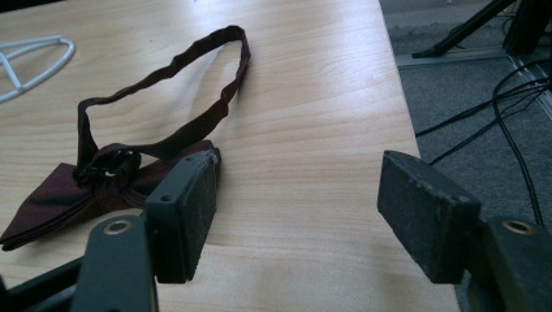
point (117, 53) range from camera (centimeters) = 31.2
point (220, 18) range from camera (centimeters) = 31.4
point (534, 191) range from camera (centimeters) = 75.5
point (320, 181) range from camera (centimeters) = 14.9
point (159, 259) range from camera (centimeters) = 7.1
